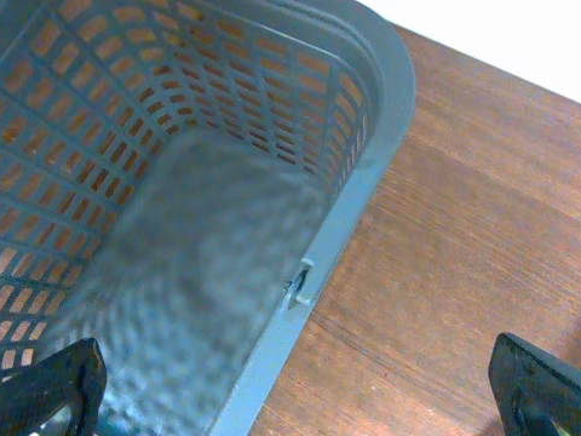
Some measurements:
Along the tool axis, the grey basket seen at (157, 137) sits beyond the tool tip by 403 millimetres.
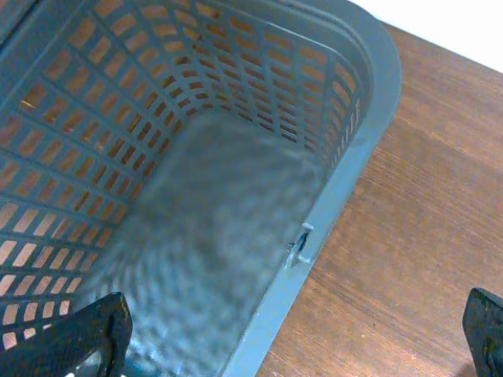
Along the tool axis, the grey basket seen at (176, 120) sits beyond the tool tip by 403 millimetres.
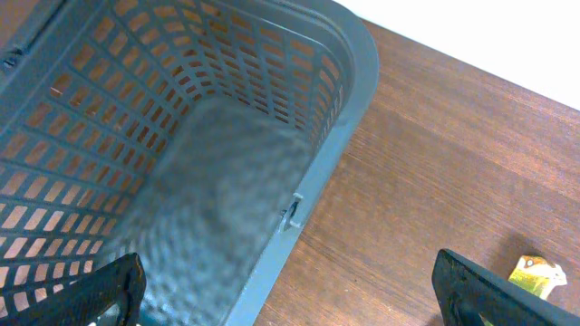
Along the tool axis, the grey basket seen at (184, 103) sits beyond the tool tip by 402 millimetres.
